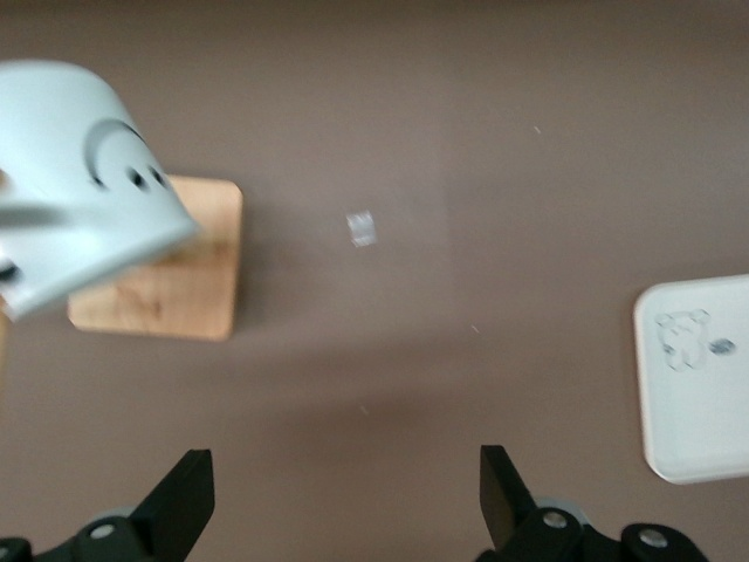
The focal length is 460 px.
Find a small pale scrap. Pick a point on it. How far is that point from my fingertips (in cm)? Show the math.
Where the fingertips would meet: pixel (349, 457), depth ≈ 16.4 cm
Small pale scrap: pixel (359, 221), depth ≈ 48.0 cm
Forward = object depth - fingertip depth = 48.0 - 16.4 = 31.6 cm
Right of the fingertips ≈ -0.9 cm
Down from the fingertips ≈ -13.0 cm
Straight-line distance = √(forward² + right² + down²) = √(31.6² + (-0.9)² + (-13.0)²) = 34.2 cm
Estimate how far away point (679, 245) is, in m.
0.502
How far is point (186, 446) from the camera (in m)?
0.473
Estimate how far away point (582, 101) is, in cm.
49.2
